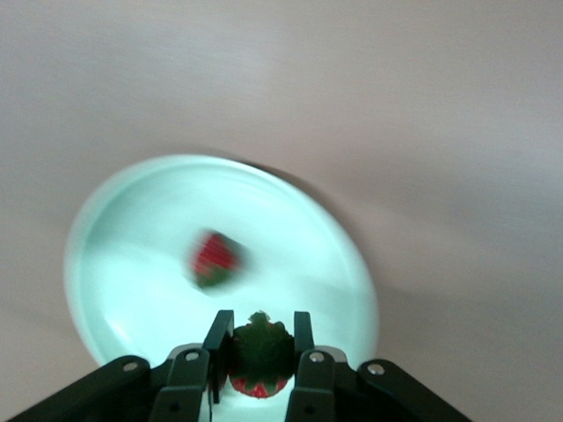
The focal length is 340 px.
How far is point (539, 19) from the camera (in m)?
0.172
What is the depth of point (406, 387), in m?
0.100
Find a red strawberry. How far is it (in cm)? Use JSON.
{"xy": [215, 261], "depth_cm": 21.0}
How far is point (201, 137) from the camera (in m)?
0.217
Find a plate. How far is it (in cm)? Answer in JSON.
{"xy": [137, 302], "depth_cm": 24.8}
